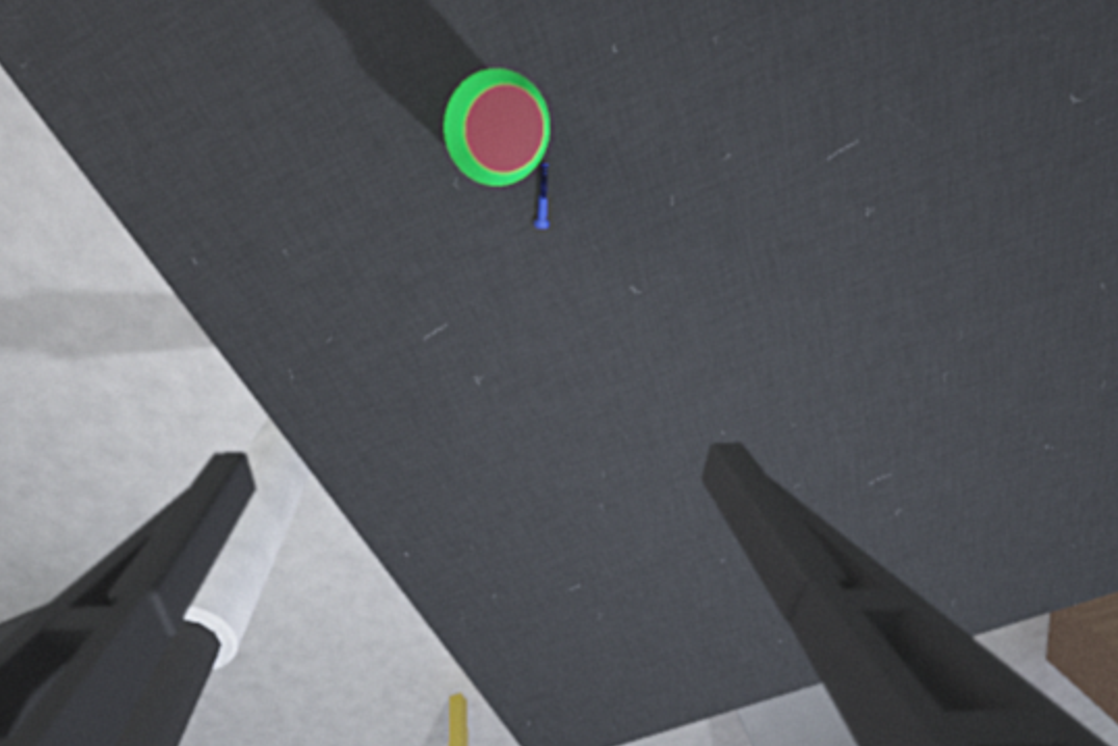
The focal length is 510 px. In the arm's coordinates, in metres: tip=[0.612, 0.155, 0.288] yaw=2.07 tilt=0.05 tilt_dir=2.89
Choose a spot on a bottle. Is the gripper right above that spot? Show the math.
Bottle: pixel (497, 127)
Spot straight below the gripper: (462, 218)
Gap right in the picture ≈ 0.013 m
Gap up in the picture ≈ 0.053 m
Picture right, in the arm's axes = (cos(yaw), sin(yaw)) = (cos(2.07), sin(2.07)) = (-0.479, 0.878)
Picture up, in the arm's axes = (-sin(yaw), cos(yaw)) = (-0.878, -0.479)
Move = gap right · picture right + gap up · picture up = 0.013 · (-0.479, 0.878) + 0.053 · (-0.878, -0.479) = (-0.053, -0.014) m
Goal = tip + move = (0.612, 0.155) + (-0.053, -0.014) = (0.559, 0.141) m
Distance to move = √((-0.053)² + (-0.014)²) = 0.055 m
Lined up (within 0.02 m)? 0.055 ≥ 0.02, so no
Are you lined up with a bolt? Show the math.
Bolt: pixel (543, 200)
Spot straight below the gripper: (462, 218)
Gap right in the picture ≈ 0.051 m
Gap up in the picture ≈ 0.011 m
Picture right, in the arm's axes = (cos(yaw), sin(yaw)) = (cos(2.07), sin(2.07)) = (-0.479, 0.878)
Picture up, in the arm's axes = (-sin(yaw), cos(yaw)) = (-0.878, -0.479)
Move = gap right · picture right + gap up · picture up = 0.051 · (-0.479, 0.878) + 0.011 · (-0.878, -0.479) = (-0.034, 0.040) m
Goal = tip + move = (0.612, 0.155) + (-0.034, 0.040) = (0.578, 0.195) m
Distance to move = √((-0.034)² + 0.040²) = 0.052 m
Lined up (within 0.02 m)? 0.052 ≥ 0.02, so no
